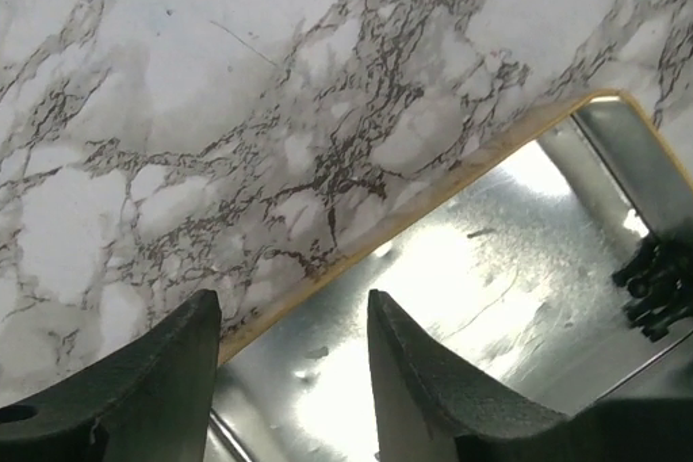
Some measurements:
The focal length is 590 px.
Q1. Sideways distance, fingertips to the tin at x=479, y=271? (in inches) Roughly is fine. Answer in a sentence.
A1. To be in line with the tin at x=479, y=271, the fingertips should slide 3 in to the right.

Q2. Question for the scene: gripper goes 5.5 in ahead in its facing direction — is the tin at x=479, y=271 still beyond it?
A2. No.

